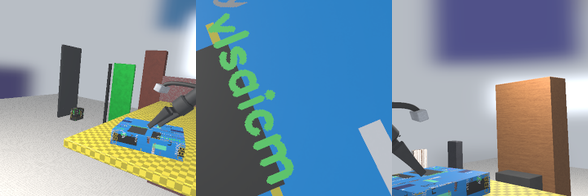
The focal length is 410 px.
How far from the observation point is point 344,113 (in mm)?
137

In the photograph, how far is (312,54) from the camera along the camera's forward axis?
0.145 meters

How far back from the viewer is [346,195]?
0.420 feet

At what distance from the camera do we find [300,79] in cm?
14.2

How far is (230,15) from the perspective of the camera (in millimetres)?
152

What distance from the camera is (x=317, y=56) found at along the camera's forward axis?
145 millimetres

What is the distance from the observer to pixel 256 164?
0.435 ft

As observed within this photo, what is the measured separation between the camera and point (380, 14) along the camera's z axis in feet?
0.488

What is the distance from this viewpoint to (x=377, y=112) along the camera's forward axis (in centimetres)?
13.7
